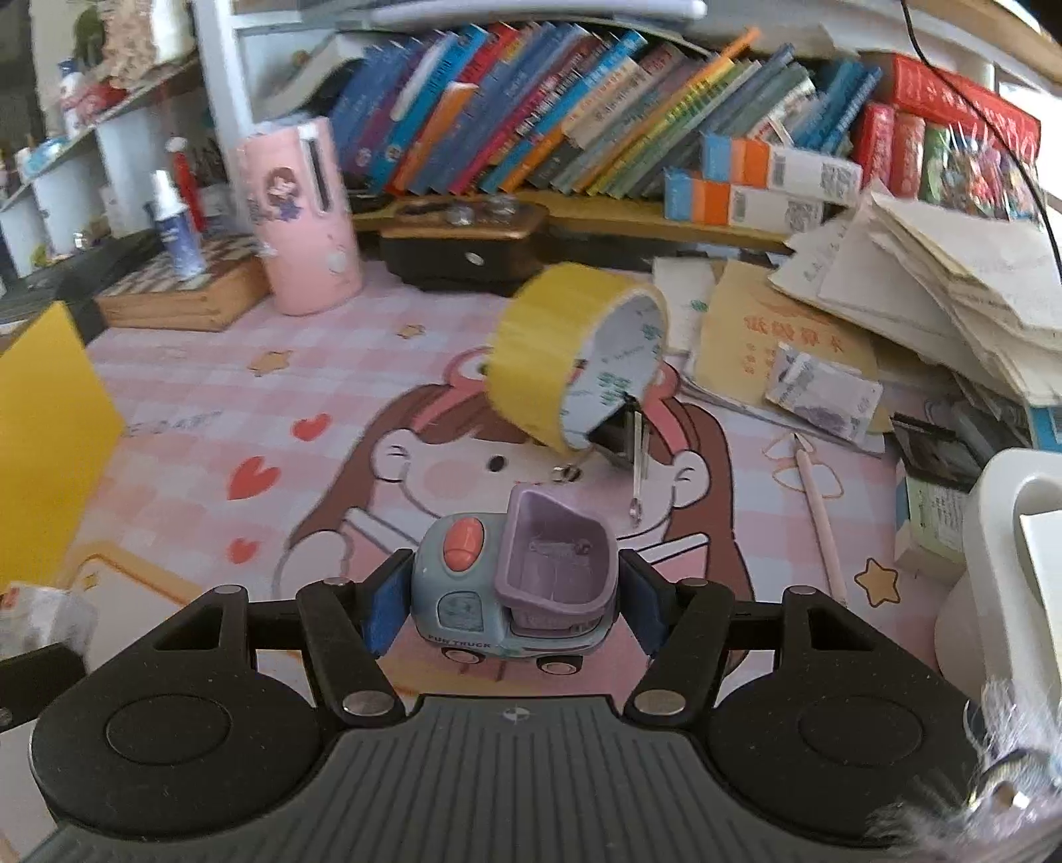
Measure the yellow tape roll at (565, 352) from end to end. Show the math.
Actual span: about 8.6 cm
Endpoints: (527, 433), (625, 272)
Span in pixels = sqrt((625 - 527)^2 + (433 - 272)^2) = 188 px
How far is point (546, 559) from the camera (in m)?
0.120
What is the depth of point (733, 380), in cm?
27.1
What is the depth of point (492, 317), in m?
0.355
